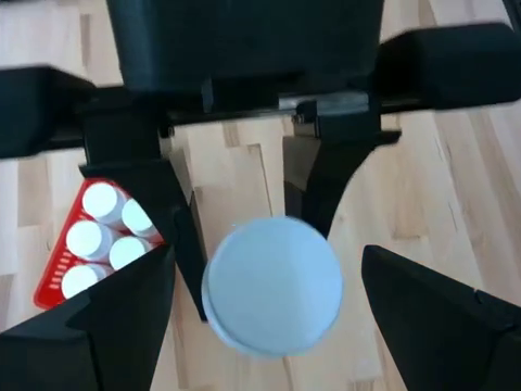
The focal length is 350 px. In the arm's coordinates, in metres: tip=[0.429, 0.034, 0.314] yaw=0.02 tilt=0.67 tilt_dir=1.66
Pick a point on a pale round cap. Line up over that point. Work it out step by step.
Pale round cap: pixel (272, 285)
Going straight down, the gripper lands at: (271, 260)
Error right in the image ≈ 0.000 m
Error up in the image ≈ -0.009 m
Image right, in the arm's axes = (cos(yaw), sin(yaw)) = (cos(0.02), sin(0.02)) = (1.000, 0.020)
Image up, in the arm's axes = (-sin(yaw), cos(yaw)) = (-0.020, 1.000)
Move = error right × image right + error up × image up = 0.000 × (1.000, 0.020) + (-0.009) × (-0.020, 1.000) = (0.000, -0.009) m
Target = tip + move = (0.429, 0.034) + (0.000, -0.009) = (0.429, 0.025) m
Distance to move = √(0.000² + (-0.009)²) = 0.009 m
Lined up to begin with (within 0.02 m)? 0.009 < 0.02, so yes
